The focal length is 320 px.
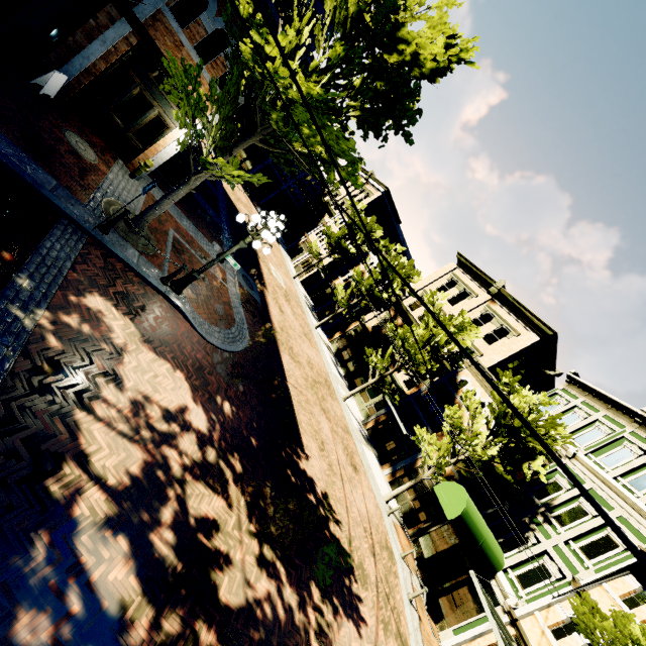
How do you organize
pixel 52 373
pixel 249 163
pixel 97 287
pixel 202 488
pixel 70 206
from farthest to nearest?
pixel 249 163, pixel 70 206, pixel 97 287, pixel 202 488, pixel 52 373

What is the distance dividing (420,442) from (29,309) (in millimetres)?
18462

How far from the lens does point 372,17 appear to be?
21.9 feet

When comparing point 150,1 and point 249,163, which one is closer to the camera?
point 150,1

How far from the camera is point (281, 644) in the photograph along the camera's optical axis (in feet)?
20.5

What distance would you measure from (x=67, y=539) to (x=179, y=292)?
683 centimetres

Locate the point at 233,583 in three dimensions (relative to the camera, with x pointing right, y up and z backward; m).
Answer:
(-1.67, -4.87, -6.02)

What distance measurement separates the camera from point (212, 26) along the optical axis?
9828mm

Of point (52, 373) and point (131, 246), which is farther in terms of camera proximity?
point (131, 246)

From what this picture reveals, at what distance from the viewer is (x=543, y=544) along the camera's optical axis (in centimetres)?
1487

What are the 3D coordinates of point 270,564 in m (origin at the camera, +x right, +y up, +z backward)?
(-1.18, -5.39, -7.20)

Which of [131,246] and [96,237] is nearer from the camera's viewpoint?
[96,237]

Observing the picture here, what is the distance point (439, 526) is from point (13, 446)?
66.7ft

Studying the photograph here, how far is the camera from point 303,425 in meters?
13.8

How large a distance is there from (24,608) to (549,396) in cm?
2630

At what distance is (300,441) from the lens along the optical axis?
12539 millimetres

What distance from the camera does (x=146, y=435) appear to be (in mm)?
6082

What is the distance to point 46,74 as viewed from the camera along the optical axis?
29.1ft

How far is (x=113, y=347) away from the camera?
6523mm

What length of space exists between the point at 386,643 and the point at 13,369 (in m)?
12.4

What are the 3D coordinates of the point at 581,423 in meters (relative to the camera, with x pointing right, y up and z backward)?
(15.14, -5.87, -18.89)

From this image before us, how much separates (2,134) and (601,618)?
1708 cm

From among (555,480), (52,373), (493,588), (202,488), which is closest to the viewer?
(52,373)
